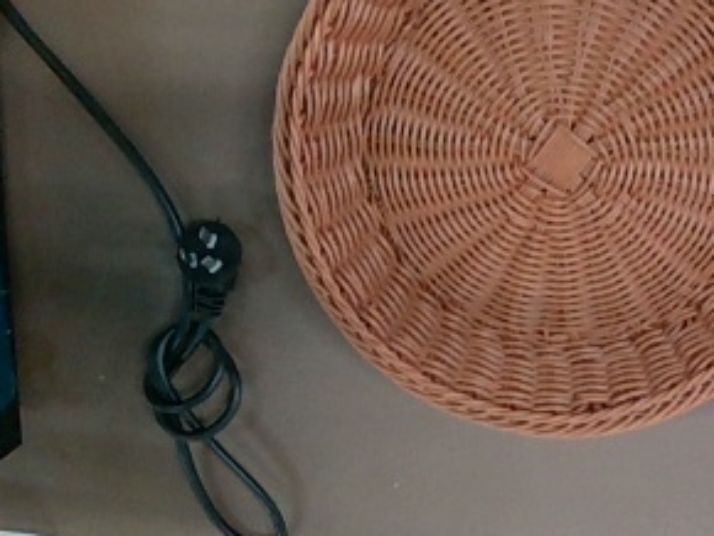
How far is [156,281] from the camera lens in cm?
61.0

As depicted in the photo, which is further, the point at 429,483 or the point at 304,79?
the point at 429,483

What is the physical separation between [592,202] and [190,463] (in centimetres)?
31.0

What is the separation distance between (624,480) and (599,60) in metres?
0.257

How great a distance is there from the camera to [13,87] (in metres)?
0.596

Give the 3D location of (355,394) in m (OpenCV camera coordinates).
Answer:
(0.000, 0.079, 0.601)

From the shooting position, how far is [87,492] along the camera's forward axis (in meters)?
0.671

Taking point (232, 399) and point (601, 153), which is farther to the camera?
point (232, 399)

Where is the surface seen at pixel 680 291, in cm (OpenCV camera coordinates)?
(18.1, 1.2, 51.6)

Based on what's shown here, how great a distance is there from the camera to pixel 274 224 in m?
0.581

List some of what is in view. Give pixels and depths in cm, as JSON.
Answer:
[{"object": "basket", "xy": [567, 141], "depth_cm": 50.8}]

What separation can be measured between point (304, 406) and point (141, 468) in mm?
125

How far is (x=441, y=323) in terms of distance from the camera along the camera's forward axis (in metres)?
0.549

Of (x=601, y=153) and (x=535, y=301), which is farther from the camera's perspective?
(x=535, y=301)

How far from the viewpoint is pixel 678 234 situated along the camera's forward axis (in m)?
0.509

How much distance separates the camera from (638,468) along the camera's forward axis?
1.864ft

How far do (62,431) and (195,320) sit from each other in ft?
0.454

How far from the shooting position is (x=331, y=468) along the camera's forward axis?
621 mm
